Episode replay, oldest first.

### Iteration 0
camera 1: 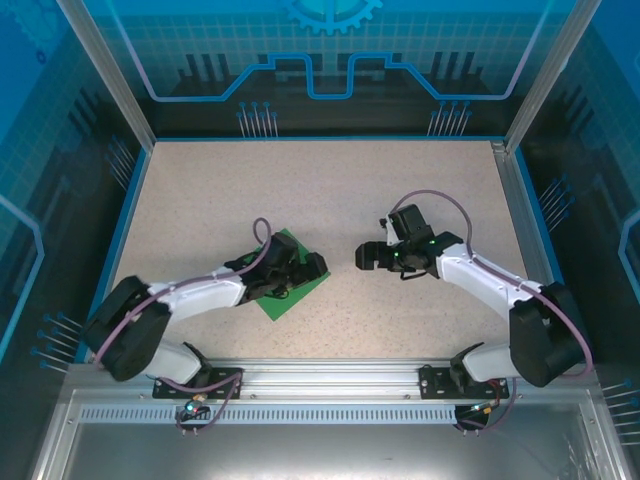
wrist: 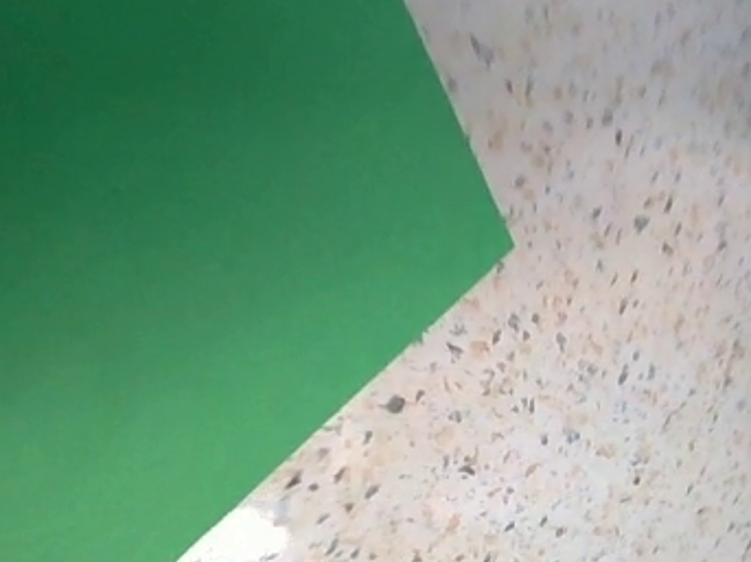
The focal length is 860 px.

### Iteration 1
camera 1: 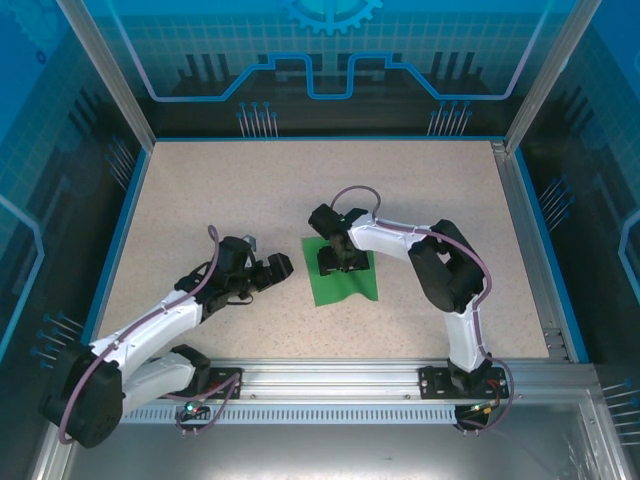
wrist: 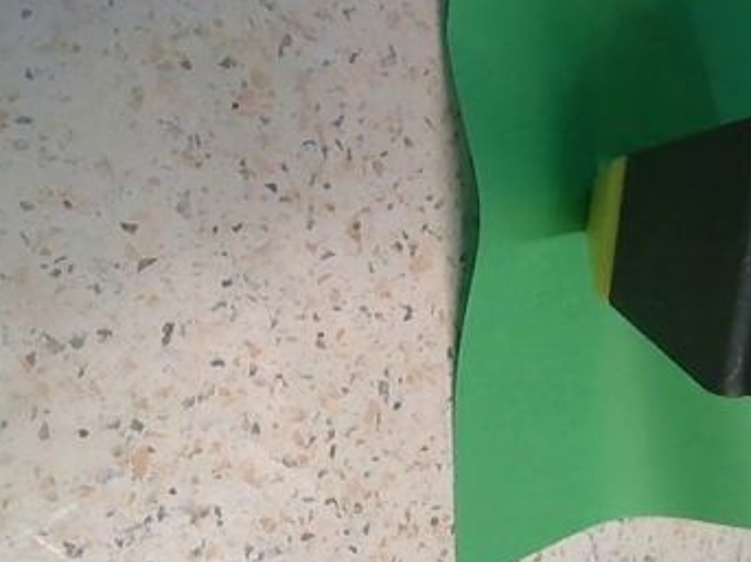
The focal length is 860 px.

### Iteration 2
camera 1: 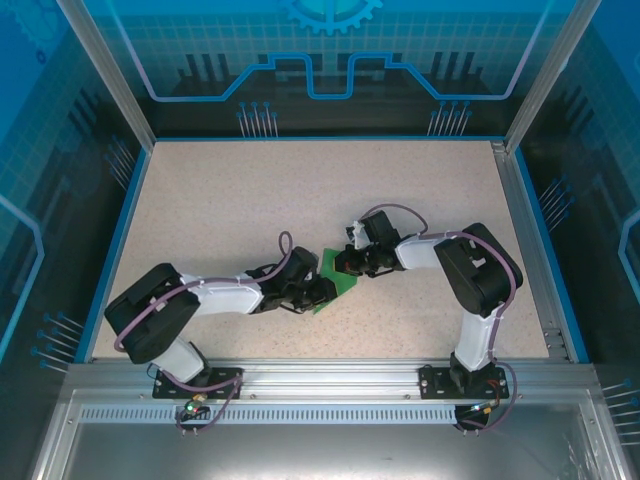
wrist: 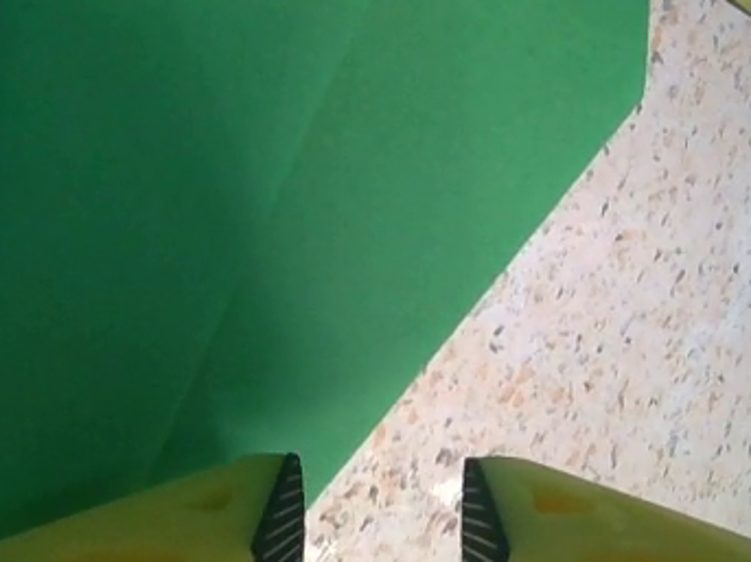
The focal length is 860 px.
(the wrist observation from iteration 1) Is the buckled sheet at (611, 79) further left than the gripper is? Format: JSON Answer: {"result": false}
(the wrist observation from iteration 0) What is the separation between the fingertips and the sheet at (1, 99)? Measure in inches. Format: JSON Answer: {"result_in": 2.8}
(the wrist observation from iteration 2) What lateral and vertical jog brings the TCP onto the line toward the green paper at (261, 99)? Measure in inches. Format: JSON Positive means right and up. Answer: {"right_in": -0.6, "up_in": 1.5}
